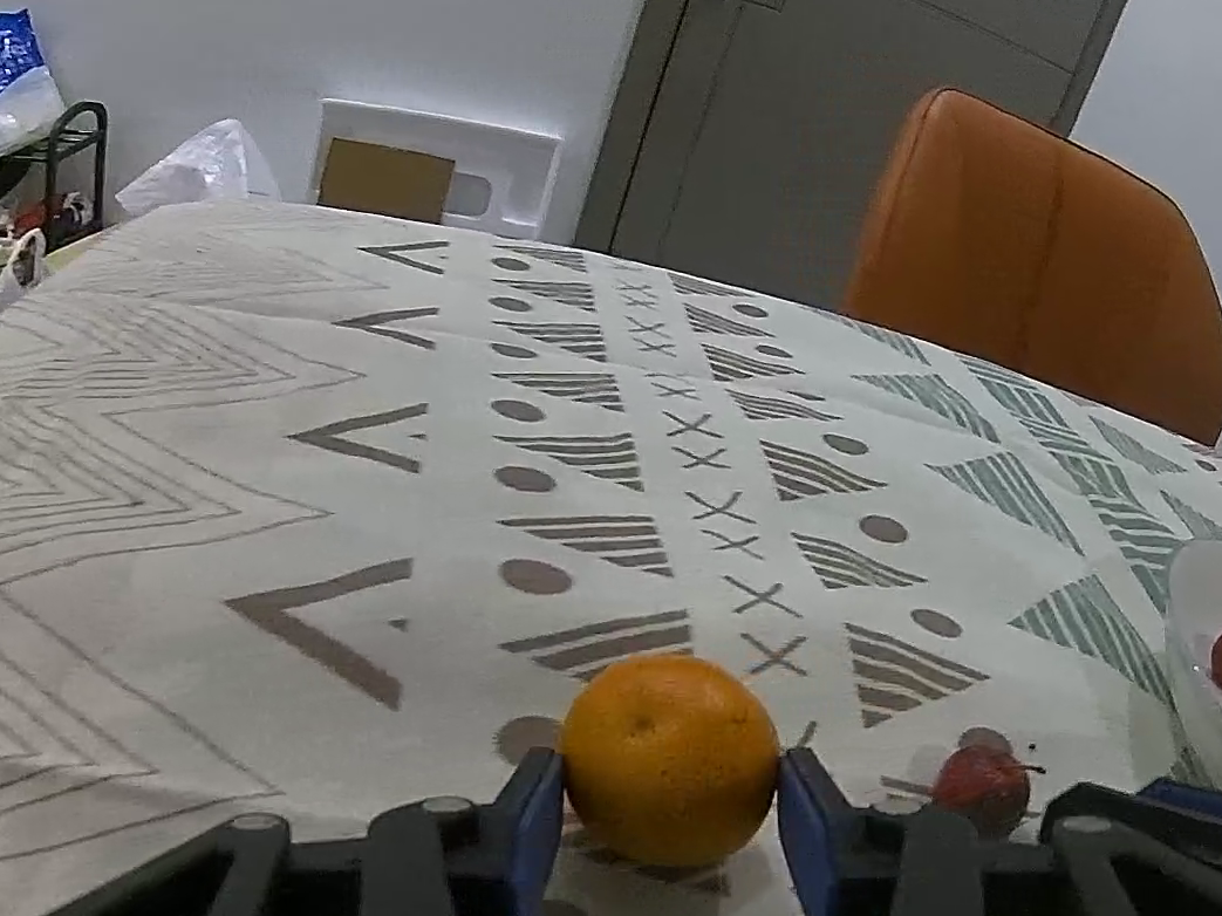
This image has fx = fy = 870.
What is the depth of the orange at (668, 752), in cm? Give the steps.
Physical size ≈ 3.7 cm
Endpoints: (657, 864), (678, 654)
Size in the image = sqrt((678 - 657)^2 + (864 - 654)^2) = 211 px
Depth = focal length * physical size / size in the image = 870 * 3.7 / 211 = 15.3 cm
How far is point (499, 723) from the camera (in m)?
0.186
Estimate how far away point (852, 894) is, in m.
0.100
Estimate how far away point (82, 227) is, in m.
1.315
